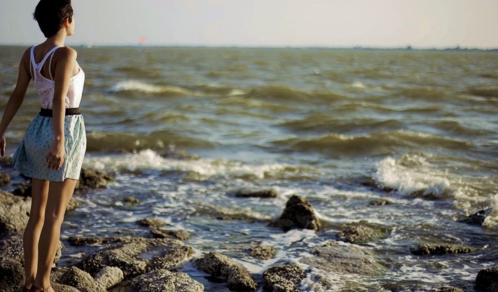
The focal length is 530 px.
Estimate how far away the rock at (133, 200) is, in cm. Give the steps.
Opposite edges: (123, 198), (140, 202)
Actual span ≈ 27.4 cm
Span in pixels = √((140 - 123)² + (202 - 198)²) = 17 px
Depth = focal length × actual span / span in pixels = 530 × 27.4 / 17 = 854.2 cm
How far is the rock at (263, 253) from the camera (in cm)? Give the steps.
Opposite edges: (248, 249), (274, 254)
Actual span ≈ 29.8 cm
Span in pixels = √((274 - 248)² + (254 - 249)²) = 26 px
Depth = focal length × actual span / span in pixels = 530 × 29.8 / 26 = 607.5 cm
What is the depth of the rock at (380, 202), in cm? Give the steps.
Opposite edges: (369, 203), (392, 202)
Actual span ≈ 35.9 cm
Span in pixels = √((392 - 369)² + (203 - 202)²) = 23 px
Depth = focal length × actual span / span in pixels = 530 × 35.9 / 23 = 827.3 cm
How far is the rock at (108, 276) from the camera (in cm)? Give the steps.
Opposite edges: (100, 285), (119, 268)
Actual span ≈ 23.5 cm
Span in pixels = √((119 - 100)² + (285 - 268)²) = 25 px
Depth = focal length × actual span / span in pixels = 530 × 23.5 / 25 = 498.2 cm
